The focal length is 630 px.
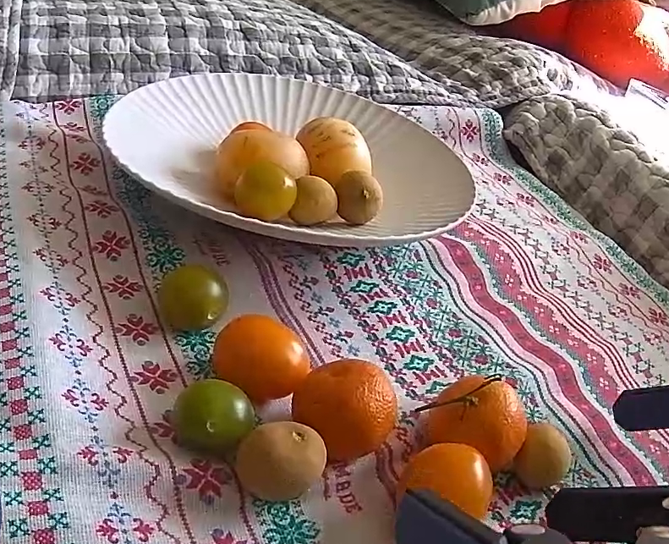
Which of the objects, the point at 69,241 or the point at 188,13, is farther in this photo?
the point at 188,13

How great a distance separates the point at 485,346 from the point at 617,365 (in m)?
0.084

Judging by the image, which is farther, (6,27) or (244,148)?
(6,27)

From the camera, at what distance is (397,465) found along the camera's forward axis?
229mm

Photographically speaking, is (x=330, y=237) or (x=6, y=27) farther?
(x=6, y=27)

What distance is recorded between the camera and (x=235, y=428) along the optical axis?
0.666 feet

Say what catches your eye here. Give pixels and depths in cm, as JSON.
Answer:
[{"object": "small brown fruit", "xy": [544, 454], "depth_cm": 22.8}, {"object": "stemmed mandarin", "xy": [474, 420], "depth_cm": 21.9}, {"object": "white ribbed plate", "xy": [149, 137], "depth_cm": 34.3}]

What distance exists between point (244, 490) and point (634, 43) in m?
0.699

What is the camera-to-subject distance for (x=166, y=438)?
0.212m

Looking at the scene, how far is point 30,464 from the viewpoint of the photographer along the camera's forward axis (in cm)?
17.8

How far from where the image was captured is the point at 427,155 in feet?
1.298

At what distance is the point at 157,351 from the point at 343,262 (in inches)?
4.39

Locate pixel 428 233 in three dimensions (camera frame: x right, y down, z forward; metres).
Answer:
(0.044, -0.018, 0.292)

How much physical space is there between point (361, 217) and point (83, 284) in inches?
5.59

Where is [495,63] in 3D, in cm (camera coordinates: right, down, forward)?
(16.1, -20.0, 57.3)

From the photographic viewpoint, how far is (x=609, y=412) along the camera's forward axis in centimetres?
28.4

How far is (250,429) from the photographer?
8.20 inches

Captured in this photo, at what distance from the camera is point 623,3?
0.674 metres
